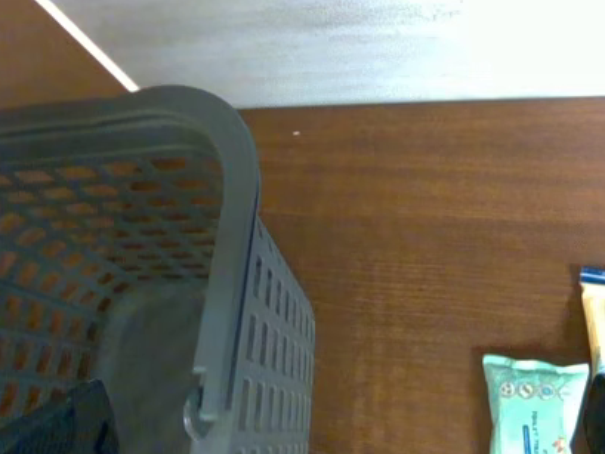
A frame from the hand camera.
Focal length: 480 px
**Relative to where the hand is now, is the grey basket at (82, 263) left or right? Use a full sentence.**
Relative to the end effector, the grey basket at (82, 263) falls on the left.

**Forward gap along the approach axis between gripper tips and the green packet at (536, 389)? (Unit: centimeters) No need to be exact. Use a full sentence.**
Measured along the approach axis, the fingertips are short of the green packet at (536, 389) by 23 cm.

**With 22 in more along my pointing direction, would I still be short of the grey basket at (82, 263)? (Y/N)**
N.

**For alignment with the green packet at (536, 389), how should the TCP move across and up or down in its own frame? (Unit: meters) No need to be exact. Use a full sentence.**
The alignment correction needed for the green packet at (536, 389) in the end effector's frame is 0.15 m right and 0.22 m down.

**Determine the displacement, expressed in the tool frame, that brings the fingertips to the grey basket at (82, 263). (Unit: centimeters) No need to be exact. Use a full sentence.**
Using the gripper's own axes, the move from the fingertips to the grey basket at (82, 263) is 26 cm left, 15 cm down and 33 cm forward.

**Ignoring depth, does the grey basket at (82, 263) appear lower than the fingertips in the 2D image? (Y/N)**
N.

